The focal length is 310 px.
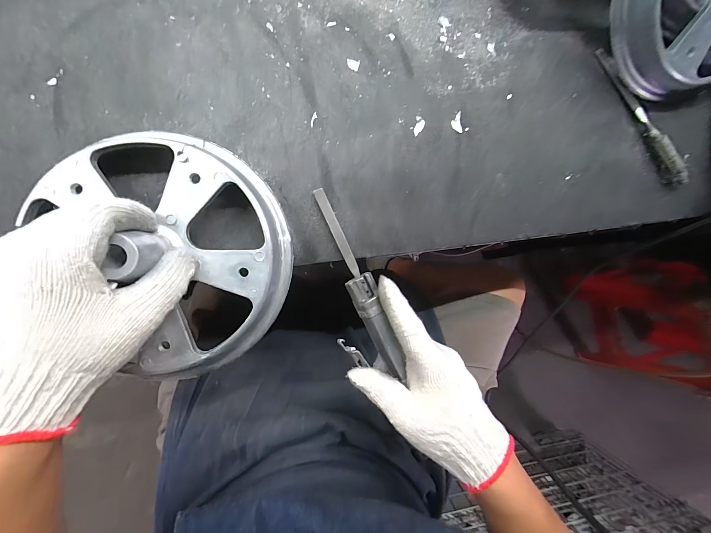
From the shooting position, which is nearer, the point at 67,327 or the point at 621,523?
the point at 67,327

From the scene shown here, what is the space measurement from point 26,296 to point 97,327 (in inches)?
1.39

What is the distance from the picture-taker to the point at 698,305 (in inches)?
22.14

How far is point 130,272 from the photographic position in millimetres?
199

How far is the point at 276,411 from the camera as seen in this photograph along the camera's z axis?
0.371m

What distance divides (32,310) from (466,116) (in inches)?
14.60

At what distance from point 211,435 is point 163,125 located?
1.050ft

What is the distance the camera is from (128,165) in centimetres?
25.8

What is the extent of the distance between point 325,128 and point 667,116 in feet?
1.278

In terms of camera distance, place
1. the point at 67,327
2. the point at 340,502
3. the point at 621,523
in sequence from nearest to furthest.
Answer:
the point at 67,327 < the point at 340,502 < the point at 621,523

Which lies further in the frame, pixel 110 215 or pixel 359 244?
pixel 359 244

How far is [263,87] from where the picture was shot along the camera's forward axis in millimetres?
282

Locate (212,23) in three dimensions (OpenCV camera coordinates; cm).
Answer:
(-12.7, -21.7, 27.3)

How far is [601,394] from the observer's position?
947 millimetres

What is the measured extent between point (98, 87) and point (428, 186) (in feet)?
1.000

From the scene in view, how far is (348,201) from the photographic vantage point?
30.1cm

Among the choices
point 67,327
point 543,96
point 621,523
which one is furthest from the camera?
point 621,523

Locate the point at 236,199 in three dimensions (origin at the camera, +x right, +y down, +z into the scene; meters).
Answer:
(-0.110, -0.062, 0.282)

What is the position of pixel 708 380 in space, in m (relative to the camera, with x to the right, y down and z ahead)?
(0.667, 0.216, 0.577)

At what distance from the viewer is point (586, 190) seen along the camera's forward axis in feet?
1.106

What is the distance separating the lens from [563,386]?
1.070 meters

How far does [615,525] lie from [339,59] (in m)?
1.058

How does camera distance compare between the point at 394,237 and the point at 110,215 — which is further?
the point at 394,237
